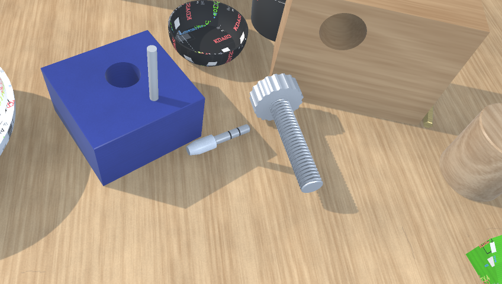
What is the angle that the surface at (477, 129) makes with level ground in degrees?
90

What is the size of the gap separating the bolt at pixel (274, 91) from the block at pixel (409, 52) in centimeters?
0.4

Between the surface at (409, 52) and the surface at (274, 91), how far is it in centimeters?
9.7

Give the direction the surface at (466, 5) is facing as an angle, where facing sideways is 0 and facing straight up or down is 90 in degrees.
90

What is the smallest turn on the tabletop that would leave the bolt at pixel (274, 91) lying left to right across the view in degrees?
74

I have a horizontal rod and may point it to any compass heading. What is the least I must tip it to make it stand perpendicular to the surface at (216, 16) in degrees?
24

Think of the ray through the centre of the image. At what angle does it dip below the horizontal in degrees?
54

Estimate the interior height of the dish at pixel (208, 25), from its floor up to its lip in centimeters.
2.1

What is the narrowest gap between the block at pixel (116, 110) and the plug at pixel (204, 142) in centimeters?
0.4

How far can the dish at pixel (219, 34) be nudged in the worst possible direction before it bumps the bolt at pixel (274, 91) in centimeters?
4.1

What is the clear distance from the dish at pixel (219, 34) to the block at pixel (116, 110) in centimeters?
2.4

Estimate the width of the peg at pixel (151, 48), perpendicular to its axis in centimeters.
0.6

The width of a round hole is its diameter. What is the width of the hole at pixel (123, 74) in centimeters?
2.3

